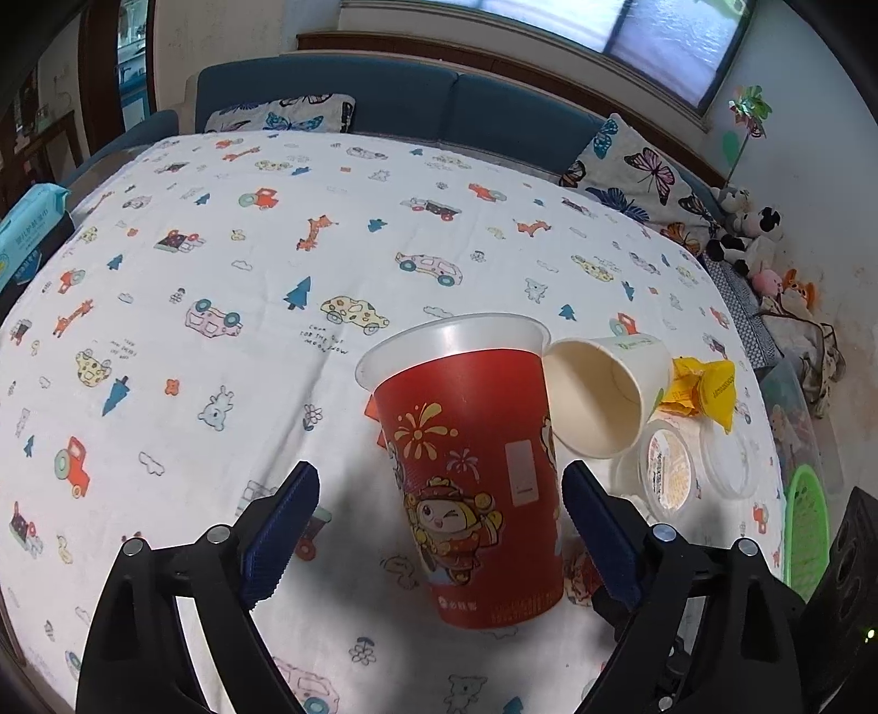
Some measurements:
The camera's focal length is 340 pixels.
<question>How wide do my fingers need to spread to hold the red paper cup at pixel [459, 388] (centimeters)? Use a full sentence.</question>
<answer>Side to side, the width of the red paper cup at pixel [459, 388] is about 6.1 cm.</answer>
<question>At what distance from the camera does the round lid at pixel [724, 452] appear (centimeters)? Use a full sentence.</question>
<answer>From the viewpoint of this photo, the round lid at pixel [724, 452] is 23.0 cm away.</answer>
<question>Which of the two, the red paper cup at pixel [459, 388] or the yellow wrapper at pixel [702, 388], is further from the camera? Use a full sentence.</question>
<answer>Of the red paper cup at pixel [459, 388] and the yellow wrapper at pixel [702, 388], the one with the larger depth is the yellow wrapper.</answer>
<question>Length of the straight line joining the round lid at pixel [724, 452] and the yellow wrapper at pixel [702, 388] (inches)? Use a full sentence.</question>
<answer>The segment joining the round lid at pixel [724, 452] and the yellow wrapper at pixel [702, 388] has a length of 4.4 in.</answer>
